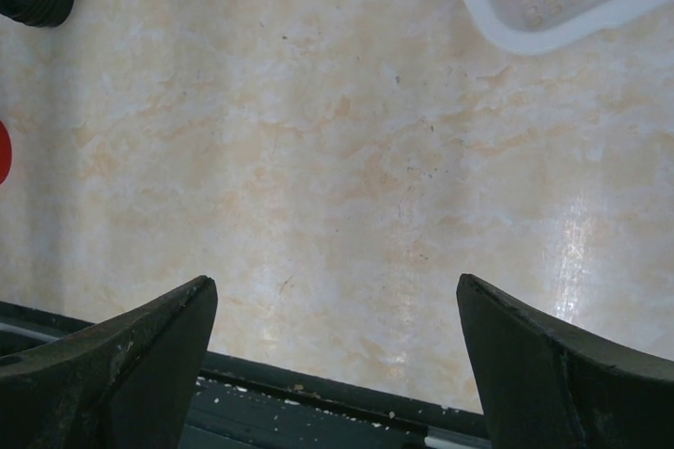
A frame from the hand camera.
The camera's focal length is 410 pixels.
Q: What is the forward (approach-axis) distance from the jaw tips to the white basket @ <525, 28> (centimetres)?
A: 17 cm
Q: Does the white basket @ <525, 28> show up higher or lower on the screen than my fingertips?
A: higher
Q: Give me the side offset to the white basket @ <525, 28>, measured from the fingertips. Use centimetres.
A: right: 11 cm
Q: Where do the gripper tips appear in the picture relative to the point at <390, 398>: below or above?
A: above
